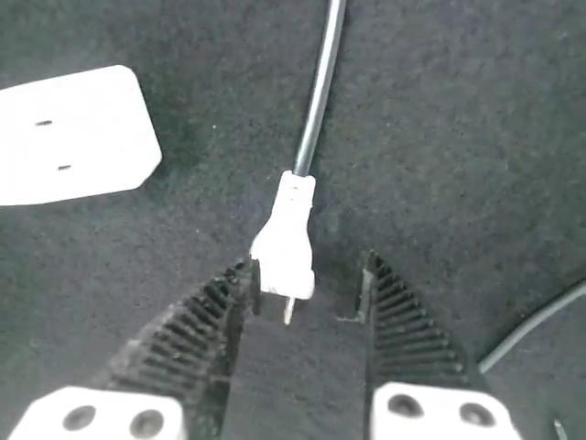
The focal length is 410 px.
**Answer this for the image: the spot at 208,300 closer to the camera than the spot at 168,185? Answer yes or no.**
Yes

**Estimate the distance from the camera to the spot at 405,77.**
About 4.5 in

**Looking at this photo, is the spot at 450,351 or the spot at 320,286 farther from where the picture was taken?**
The spot at 320,286

